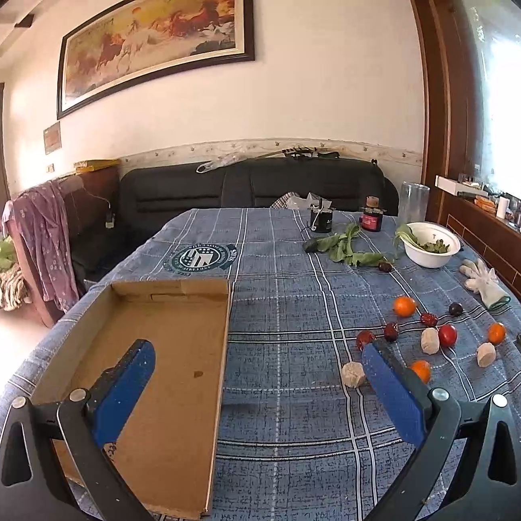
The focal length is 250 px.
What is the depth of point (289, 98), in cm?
130.9
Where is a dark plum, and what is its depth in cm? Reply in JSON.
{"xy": [456, 308], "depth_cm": 30.2}
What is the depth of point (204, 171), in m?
1.388
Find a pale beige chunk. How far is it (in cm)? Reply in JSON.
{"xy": [430, 341], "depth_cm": 24.8}
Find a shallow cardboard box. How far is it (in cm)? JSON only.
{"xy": [165, 344], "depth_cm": 28.5}
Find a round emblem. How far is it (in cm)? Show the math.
Position in the image: (201, 257)
Endpoints: (170, 259), (236, 255)
Size in the image = √((236 − 170)² + (259 − 255)²) = 66 px
Real size ≈ 14.1 cm
Distance from the camera = focal length × real size ÷ size in the image = 250 × 14.1 ÷ 66 = 53.4 cm
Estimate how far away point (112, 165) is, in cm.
153.2
